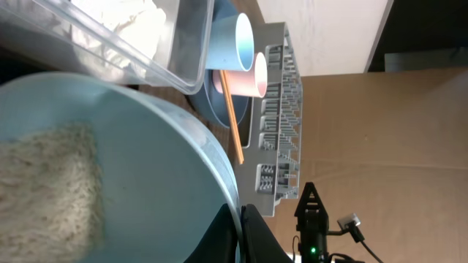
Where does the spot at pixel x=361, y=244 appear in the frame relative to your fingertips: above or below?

In the frame, the spot at pixel x=361, y=244 is below the fingertips.

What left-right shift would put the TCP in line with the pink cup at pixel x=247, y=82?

From here, 0.019 meters to the right.

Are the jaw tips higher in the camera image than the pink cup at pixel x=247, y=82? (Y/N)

N.

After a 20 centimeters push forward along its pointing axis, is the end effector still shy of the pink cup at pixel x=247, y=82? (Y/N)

Y

